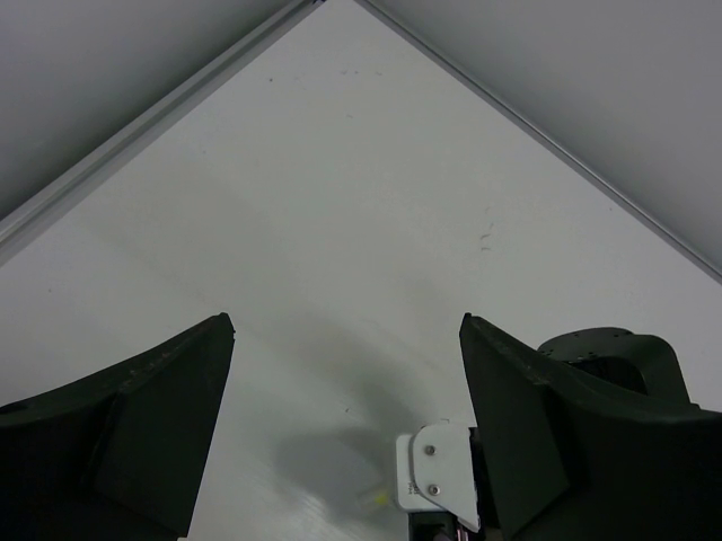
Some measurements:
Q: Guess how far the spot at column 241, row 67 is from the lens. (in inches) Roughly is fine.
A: 20 inches
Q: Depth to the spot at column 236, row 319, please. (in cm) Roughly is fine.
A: 40 centimeters
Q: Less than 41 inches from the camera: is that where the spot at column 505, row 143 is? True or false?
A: true
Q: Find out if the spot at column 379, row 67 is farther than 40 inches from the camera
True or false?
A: false
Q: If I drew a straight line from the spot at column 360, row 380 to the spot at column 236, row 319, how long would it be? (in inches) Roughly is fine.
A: 5 inches
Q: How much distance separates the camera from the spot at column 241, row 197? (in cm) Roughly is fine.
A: 45 centimeters
